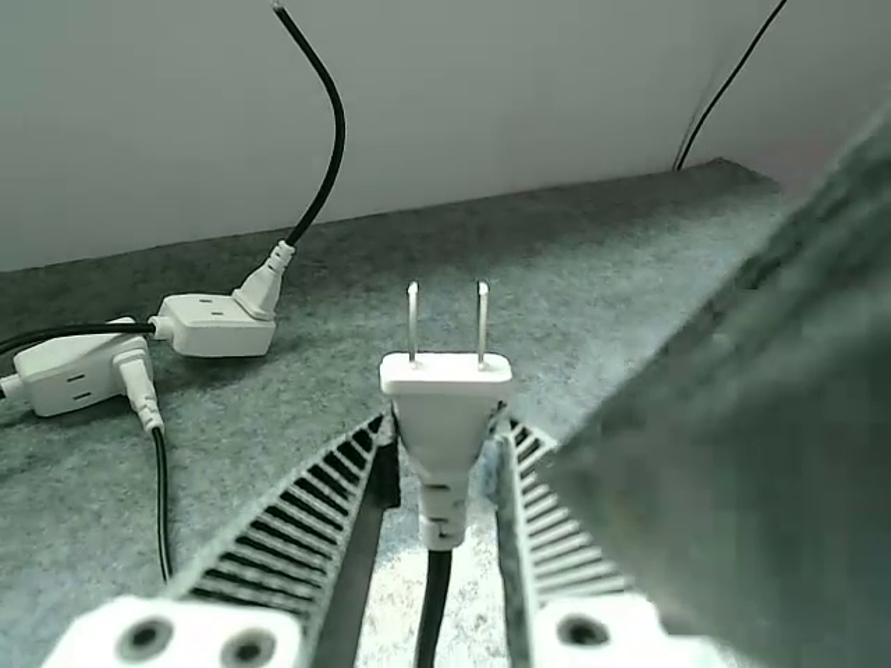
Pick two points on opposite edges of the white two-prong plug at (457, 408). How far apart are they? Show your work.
True size ≈ 2.1 cm
Opposite edges: (398, 424), (506, 396)
Size in pixels = √((506 − 398)² + (424 − 396)²) = 112 px
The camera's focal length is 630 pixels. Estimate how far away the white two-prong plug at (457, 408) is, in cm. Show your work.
Depth = focal length × true size ÷ size in pixels = 630 × 2.1 ÷ 112 = 11.8 cm
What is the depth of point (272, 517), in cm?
9.3
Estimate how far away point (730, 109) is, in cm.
61.7
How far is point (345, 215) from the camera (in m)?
0.457
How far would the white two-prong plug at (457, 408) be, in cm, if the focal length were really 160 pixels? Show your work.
Depth = focal length × true size ÷ size in pixels = 160 × 2.1 ÷ 112 = 3.0 cm
